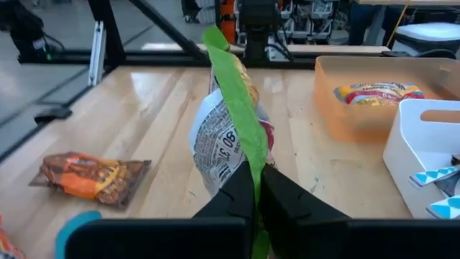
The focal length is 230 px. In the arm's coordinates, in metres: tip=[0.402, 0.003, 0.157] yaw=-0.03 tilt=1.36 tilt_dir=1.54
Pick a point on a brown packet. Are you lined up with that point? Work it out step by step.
Brown packet: at (90, 177)
Going straight down, the gripper lands at: (254, 169)
Gap right in the image ≈ -0.184 m
Gap up in the image ≈ 0.122 m, after correcting for the viewing angle (in raw pixels, the point is below the landing spot)
Image right, in the arm's axes = (cos(yaw), sin(yaw)) = (cos(-0.03), sin(-0.03)) = (1.000, -0.030)
Image up, in the arm's axes = (-sin(yaw), cos(yaw)) = (0.030, 1.000)
Move = gap right * image right + gap up * image up = -0.184 * (1.000, -0.030) + 0.122 * (0.030, 1.000) = (-0.180, 0.128) m
Target = tip + move = (0.402, 0.003) + (-0.180, 0.128) = (0.222, 0.131) m
Length of the move = sqrt((-0.180)^2 + 0.128^2) = 0.221 m
Lined up (within 0.02 m)? 0.221 >= 0.02, so no
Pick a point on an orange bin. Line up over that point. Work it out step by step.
Orange bin: at (356, 122)
Going straight down, the gripper lands at: (254, 169)
Gap right in the image ≈ 0.166 m
Gap up in the image ≈ 0.201 m
Image right, in the arm's axes = (cos(yaw), sin(yaw)) = (cos(-0.03), sin(-0.03)) = (1.000, -0.030)
Image up, in the arm's axes = (-sin(yaw), cos(yaw)) = (0.030, 1.000)
Move = gap right * image right + gap up * image up = 0.166 * (1.000, -0.030) + 0.201 * (0.030, 1.000) = (0.172, 0.196) m
Target = tip + move = (0.402, 0.003) + (0.172, 0.196) = (0.574, 0.199) m
Length of the move = sqrt(0.172^2 + 0.196^2) = 0.261 m
Lined up before the move (within 0.02 m)? 0.261 >= 0.02, so no
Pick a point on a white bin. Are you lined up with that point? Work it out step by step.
White bin: at (424, 141)
Going straight down, the gripper lands at: (254, 169)
Gap right in the image ≈ 0.252 m
Gap up in the image ≈ 0.175 m
Image right, in the arm's axes = (cos(yaw), sin(yaw)) = (cos(-0.03), sin(-0.03)) = (1.000, -0.030)
Image up, in the arm's axes = (-sin(yaw), cos(yaw)) = (0.030, 1.000)
Move = gap right * image right + gap up * image up = 0.252 * (1.000, -0.030) + 0.175 * (0.030, 1.000) = (0.257, 0.167) m
Target = tip + move = (0.402, 0.003) + (0.257, 0.167) = (0.659, 0.170) m
Length of the move = sqrt(0.257^2 + 0.167^2) = 0.306 m
Lined up (within 0.02 m)? 0.306 >= 0.02, so no
